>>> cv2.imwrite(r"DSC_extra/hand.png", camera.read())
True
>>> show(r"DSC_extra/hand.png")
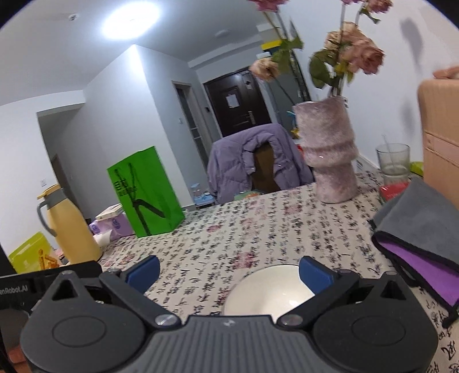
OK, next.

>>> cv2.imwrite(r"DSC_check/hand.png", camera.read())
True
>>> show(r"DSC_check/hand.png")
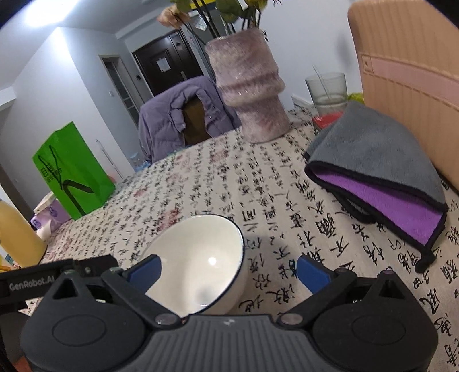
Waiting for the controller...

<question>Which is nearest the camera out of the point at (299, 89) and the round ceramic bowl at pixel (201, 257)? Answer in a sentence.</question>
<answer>Between the point at (299, 89) and the round ceramic bowl at pixel (201, 257), the lens is nearest to the round ceramic bowl at pixel (201, 257).</answer>
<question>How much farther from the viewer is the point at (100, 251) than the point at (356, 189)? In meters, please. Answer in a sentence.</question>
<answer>The point at (100, 251) sits deeper in the scene than the point at (356, 189), by 0.18m.</answer>
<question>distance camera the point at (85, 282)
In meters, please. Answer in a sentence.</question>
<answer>The point at (85, 282) sits 0.07m from the camera.</answer>
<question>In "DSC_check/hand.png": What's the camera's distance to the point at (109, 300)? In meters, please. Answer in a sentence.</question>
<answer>The camera is separated from the point at (109, 300) by 0.07m.</answer>
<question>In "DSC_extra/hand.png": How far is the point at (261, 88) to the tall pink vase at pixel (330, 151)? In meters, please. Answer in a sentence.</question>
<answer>The point at (261, 88) and the tall pink vase at pixel (330, 151) sit about 4.56m from each other.</answer>
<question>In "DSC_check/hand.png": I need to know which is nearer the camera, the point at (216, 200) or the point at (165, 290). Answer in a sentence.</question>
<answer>Of the two, the point at (216, 200) and the point at (165, 290), the one nearest the camera is the point at (165, 290).</answer>
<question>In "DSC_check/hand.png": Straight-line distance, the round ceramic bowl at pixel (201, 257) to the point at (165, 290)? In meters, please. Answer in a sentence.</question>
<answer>The distance separating the round ceramic bowl at pixel (201, 257) and the point at (165, 290) is roughly 0.05m.</answer>
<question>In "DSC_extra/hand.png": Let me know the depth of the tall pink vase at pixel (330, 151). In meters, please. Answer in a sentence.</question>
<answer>Judging by eye, the tall pink vase at pixel (330, 151) is 0.41m from the camera.</answer>
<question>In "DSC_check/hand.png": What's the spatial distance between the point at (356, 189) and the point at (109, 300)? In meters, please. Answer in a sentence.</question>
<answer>Taking depth into account, the point at (356, 189) and the point at (109, 300) are 0.23m apart.</answer>
